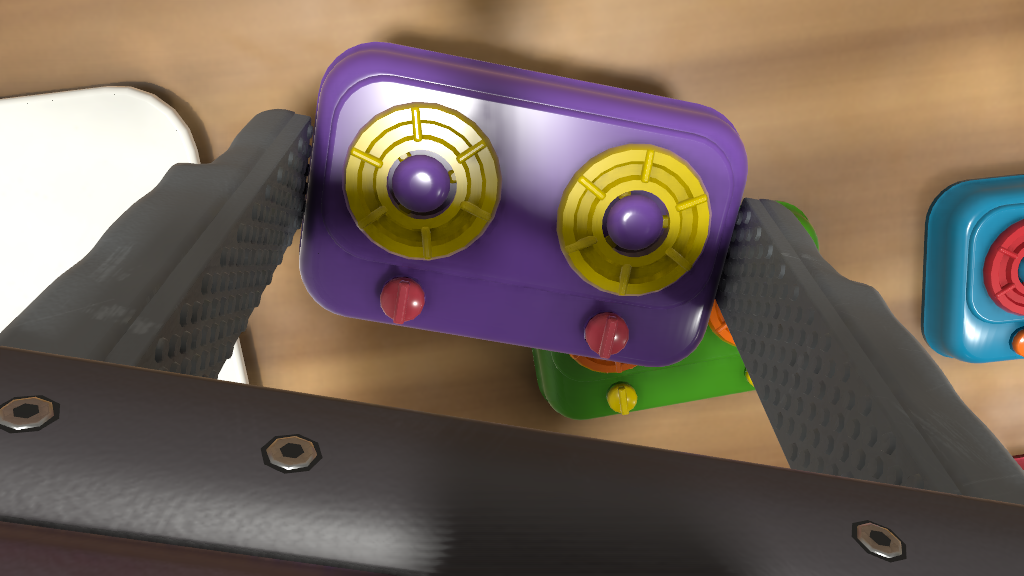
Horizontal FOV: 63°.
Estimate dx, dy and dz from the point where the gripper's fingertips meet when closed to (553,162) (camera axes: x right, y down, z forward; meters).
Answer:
(0.006, -0.008, -0.015)

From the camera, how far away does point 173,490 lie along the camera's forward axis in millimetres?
62

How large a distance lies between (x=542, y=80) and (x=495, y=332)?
0.054 metres

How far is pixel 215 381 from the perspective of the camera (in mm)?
75

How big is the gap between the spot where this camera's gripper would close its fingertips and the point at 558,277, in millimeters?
19

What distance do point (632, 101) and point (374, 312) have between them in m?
0.070

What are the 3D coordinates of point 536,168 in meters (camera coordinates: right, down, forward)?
(0.005, -0.024, 0.170)

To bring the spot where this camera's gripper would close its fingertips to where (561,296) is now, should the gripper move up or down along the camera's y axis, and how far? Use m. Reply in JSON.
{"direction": "down", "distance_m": 0.019}

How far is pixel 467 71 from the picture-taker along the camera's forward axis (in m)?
0.169

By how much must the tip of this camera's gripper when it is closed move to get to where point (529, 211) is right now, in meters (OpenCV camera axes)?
(0.001, 0.002, -0.012)

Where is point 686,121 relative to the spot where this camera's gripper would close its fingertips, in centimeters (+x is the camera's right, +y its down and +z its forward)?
(3.3, -1.6, -1.4)

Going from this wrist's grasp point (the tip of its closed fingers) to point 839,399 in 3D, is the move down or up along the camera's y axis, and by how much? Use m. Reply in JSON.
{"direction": "down", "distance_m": 0.034}

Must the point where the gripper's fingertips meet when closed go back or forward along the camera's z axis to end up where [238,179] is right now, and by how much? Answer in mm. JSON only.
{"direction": "back", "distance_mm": 47}

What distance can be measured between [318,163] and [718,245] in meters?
0.084

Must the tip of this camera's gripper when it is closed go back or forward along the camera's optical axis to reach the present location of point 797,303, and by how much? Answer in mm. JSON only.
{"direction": "back", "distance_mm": 37}

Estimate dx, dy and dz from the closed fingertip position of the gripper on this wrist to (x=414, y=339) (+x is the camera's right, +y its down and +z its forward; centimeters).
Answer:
(-3.4, 3.4, 8.9)

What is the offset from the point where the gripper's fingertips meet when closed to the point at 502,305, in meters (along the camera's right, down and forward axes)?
(-0.004, 0.021, -0.005)

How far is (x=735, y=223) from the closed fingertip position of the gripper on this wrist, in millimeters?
47

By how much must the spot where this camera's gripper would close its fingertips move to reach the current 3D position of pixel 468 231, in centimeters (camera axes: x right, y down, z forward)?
(-1.1, 0.6, -1.5)

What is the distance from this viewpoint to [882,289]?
0.907ft
